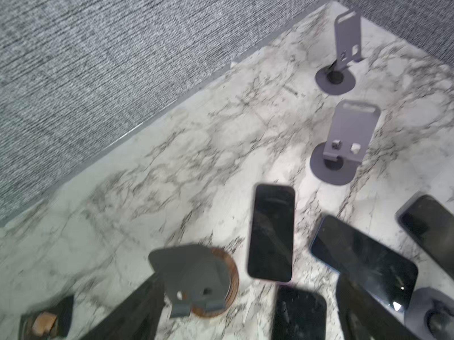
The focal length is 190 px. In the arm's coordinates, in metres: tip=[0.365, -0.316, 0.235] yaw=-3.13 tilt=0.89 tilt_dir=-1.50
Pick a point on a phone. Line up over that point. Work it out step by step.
Phone: at (271, 236)
Going straight down, the gripper lands at: (257, 269)
Error right in the image ≈ 0.025 m
Error up in the image ≈ 0.046 m
Image right, in the arm's axes = (cos(yaw), sin(yaw)) = (cos(-3.13), sin(-3.13)) = (-1.000, -0.012)
Image up, in the arm's axes = (-sin(yaw), cos(yaw)) = (0.012, -1.000)
Move = error right × image right + error up × image up = 0.025 × (-1.000, -0.012) + 0.046 × (0.012, -1.000) = (-0.024, -0.046) m
Target = tip + move = (0.365, -0.316) + (-0.024, -0.046) = (0.341, -0.362) m
Length of the move = √((-0.024)² + (-0.046)²) = 0.052 m
Lined up before moving (within 0.02 m)? 0.052 ≥ 0.02, so no
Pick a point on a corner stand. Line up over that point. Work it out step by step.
Corner stand: at (338, 155)
Going straight down, the gripper lands at: (257, 269)
Error right in the image ≈ 0.130 m
Error up in the image ≈ 0.152 m
Image right, in the arm's axes = (cos(yaw), sin(yaw)) = (cos(-3.13), sin(-3.13)) = (-1.000, -0.012)
Image up, in the arm's axes = (-sin(yaw), cos(yaw)) = (0.012, -1.000)
Move = error right × image right + error up × image up = 0.130 × (-1.000, -0.012) + 0.152 × (0.012, -1.000) = (-0.128, -0.154) m
Target = tip + move = (0.365, -0.316) + (-0.128, -0.154) = (0.237, -0.470) m
Length of the move = √((-0.128)² + (-0.154)²) = 0.200 m
Lined up before moving (within 0.02 m)? 0.200 ≥ 0.02, so no
